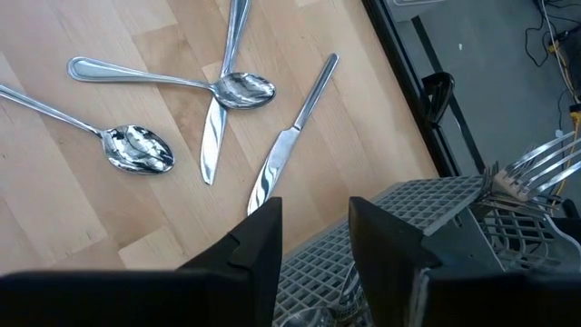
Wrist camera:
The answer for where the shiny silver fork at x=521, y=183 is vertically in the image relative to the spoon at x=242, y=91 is down.
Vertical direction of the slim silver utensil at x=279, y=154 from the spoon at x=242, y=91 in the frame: down
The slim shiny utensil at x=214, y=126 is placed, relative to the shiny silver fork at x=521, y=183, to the left in this shot.
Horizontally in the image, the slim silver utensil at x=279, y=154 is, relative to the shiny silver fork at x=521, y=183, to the left.
